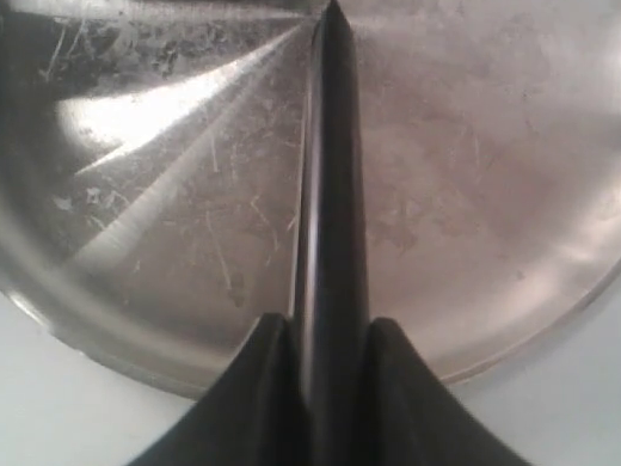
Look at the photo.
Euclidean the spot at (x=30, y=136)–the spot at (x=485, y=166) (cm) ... 14.9
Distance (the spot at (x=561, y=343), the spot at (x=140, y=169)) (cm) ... 14.6
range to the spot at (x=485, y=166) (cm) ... 19.7
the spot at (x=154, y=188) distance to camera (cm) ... 19.2
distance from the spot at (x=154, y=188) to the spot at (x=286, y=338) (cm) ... 10.1
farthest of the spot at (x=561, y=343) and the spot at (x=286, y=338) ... spot at (x=561, y=343)
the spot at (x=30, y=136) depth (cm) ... 19.3
